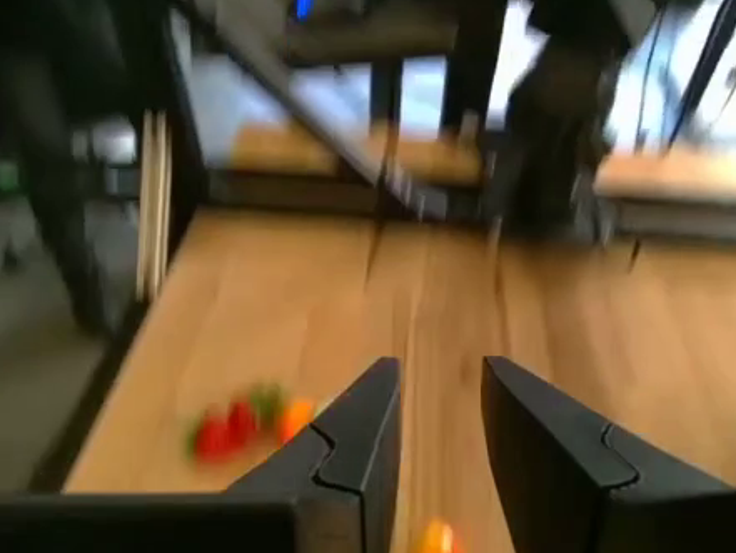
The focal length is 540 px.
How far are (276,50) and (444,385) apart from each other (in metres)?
0.49

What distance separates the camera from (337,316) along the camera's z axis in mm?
475

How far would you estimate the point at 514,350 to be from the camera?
17.67 inches

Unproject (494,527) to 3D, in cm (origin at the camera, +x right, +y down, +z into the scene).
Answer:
(8.4, 16.6, 35.0)

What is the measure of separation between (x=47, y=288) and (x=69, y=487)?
1.43m

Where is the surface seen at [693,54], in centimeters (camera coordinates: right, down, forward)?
(165.1, -112.6, 263.8)

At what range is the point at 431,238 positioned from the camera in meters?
0.54

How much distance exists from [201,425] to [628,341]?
35.3 centimetres

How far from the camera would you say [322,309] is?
0.48 meters

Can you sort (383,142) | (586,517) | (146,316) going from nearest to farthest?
(586,517)
(146,316)
(383,142)

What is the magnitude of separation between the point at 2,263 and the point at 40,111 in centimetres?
131.7

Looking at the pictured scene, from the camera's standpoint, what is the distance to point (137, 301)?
487mm

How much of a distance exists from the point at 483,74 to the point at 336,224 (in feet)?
1.24

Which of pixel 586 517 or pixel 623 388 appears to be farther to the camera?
pixel 623 388

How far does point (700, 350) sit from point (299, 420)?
0.34m

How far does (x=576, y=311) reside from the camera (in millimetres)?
478

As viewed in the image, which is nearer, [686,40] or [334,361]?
[334,361]

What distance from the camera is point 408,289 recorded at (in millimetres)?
497

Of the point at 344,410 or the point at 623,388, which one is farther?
the point at 623,388

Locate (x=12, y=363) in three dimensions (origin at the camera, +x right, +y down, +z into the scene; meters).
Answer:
(-0.907, 0.222, 1.419)

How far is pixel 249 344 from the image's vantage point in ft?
1.49

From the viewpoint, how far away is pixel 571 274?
50.9 centimetres

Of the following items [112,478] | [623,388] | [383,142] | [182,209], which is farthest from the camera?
[383,142]
